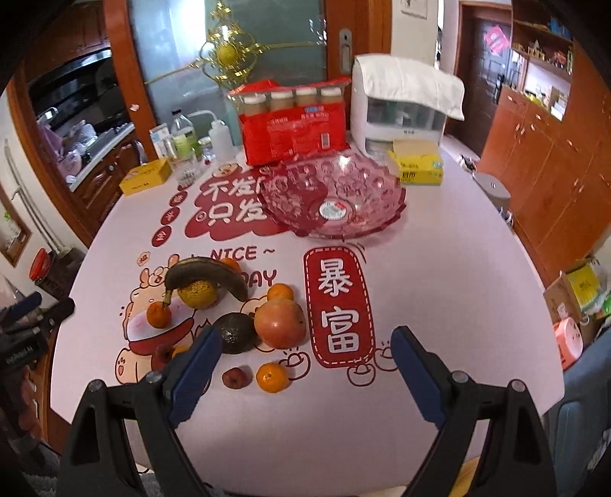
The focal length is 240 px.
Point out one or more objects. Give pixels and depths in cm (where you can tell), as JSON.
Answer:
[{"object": "small red fruit", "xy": [236, 377], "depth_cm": 26.0}, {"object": "red-orange apple", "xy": [280, 322], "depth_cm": 26.9}, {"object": "dark banana", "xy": [208, 273], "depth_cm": 30.2}, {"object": "red bottle pack", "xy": [294, 122], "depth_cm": 50.3}, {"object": "white appliance", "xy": [401, 106], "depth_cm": 44.9}, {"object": "empty pink glass bowl", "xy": [332, 198]}]

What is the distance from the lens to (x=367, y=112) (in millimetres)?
460

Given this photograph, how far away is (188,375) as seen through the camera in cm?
7.6

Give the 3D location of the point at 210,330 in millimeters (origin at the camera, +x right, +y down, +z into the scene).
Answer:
(-47, 33, 106)

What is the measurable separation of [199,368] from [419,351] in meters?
0.096

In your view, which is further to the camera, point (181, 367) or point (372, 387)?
point (372, 387)

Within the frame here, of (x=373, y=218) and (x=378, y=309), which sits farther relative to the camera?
(x=373, y=218)

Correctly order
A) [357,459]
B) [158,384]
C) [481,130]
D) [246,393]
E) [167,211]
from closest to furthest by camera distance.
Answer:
[158,384] < [357,459] < [246,393] < [167,211] < [481,130]

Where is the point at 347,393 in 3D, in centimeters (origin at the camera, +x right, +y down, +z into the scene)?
(5.3, 16.8, 26.4)

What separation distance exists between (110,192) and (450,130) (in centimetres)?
375.5

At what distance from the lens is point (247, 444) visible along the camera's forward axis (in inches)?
8.93

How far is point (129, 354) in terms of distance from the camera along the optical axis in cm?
29.3

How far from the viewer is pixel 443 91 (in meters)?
0.382

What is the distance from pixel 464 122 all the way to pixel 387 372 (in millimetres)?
3286

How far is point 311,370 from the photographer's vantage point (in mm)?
287

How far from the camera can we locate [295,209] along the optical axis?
45.0cm

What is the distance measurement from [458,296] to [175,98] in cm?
92.3

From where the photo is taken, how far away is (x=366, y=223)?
40.3 cm
